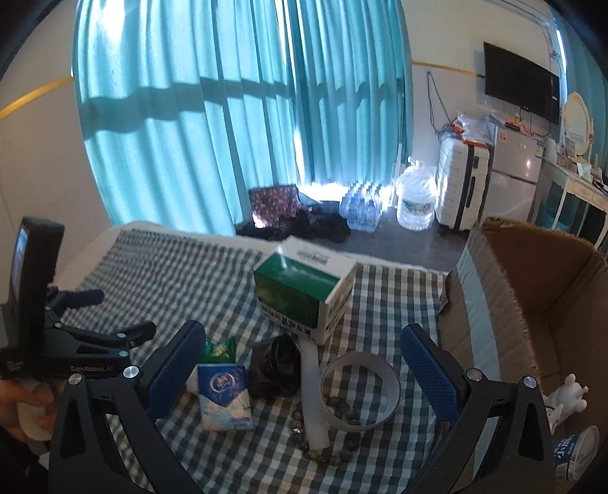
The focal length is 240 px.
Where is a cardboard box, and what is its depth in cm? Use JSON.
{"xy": [304, 282], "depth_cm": 22.9}
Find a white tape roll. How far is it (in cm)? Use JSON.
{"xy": [364, 359], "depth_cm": 23.5}
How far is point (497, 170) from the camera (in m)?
1.00
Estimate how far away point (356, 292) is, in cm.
31.4
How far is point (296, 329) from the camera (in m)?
0.26
